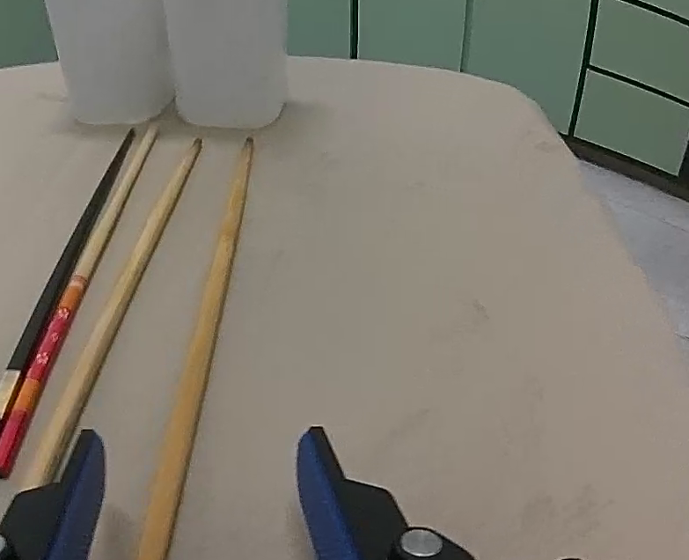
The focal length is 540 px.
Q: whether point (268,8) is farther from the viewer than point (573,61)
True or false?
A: false
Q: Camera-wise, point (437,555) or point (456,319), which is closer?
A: Between point (437,555) and point (456,319), the one closer to the camera is point (437,555).
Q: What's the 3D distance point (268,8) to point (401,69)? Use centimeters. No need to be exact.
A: Between point (268,8) and point (401,69), the distance is 18 centimetres.
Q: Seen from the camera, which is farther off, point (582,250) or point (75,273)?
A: Between point (582,250) and point (75,273), the greater distance from the camera belongs to point (582,250).
